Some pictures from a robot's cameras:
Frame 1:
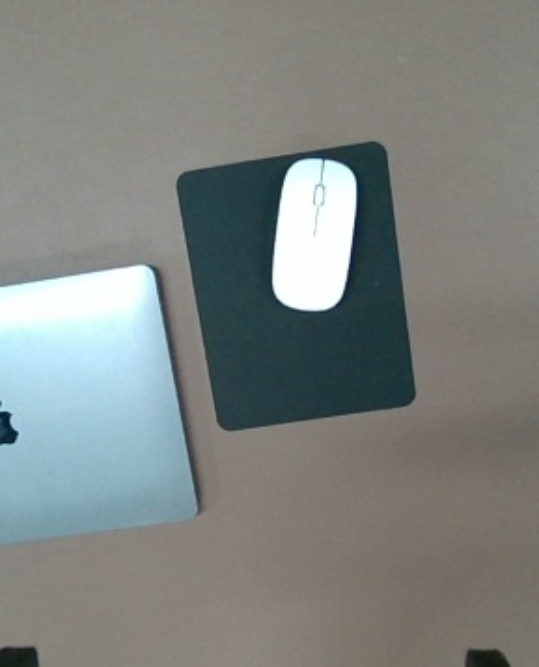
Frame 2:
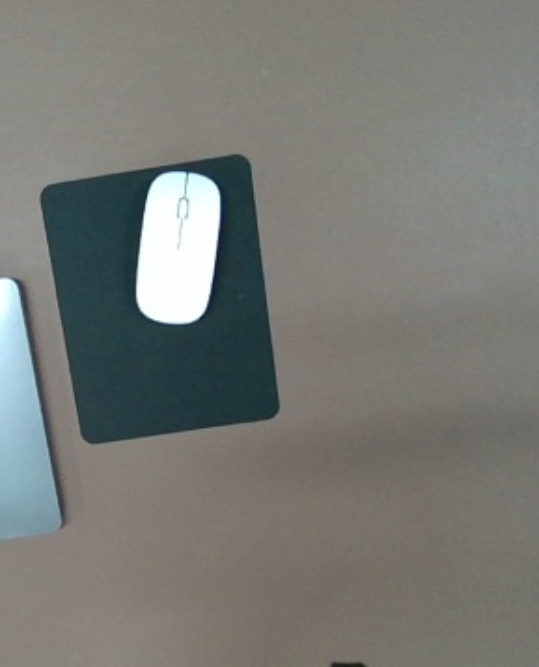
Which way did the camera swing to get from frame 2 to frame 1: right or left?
Left
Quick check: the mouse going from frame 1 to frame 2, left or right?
Left
